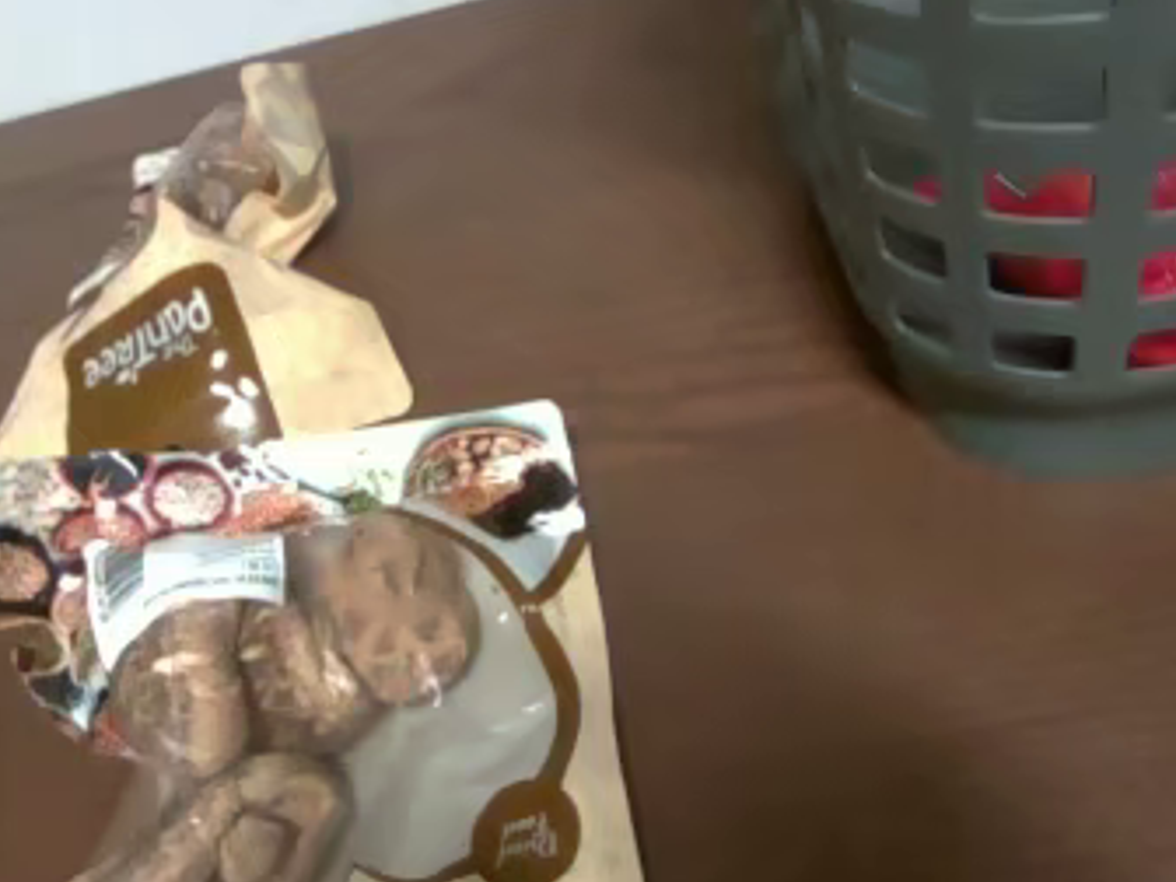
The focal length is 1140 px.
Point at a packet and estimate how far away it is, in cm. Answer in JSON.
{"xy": [313, 638], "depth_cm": 25.7}
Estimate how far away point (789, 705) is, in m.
0.260
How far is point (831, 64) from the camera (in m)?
0.223
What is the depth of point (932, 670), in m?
0.258
